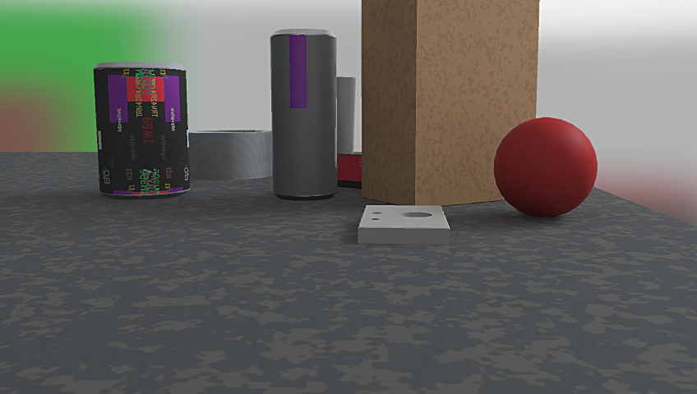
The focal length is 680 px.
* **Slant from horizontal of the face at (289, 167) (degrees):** 90
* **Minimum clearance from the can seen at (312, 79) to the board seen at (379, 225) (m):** 0.09
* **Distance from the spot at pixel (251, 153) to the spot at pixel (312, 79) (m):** 0.20
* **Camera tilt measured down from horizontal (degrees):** 8
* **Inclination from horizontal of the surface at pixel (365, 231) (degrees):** 88
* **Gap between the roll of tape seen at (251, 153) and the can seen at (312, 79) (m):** 0.13
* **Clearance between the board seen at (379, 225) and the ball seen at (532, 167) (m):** 0.04
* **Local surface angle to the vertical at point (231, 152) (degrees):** 0
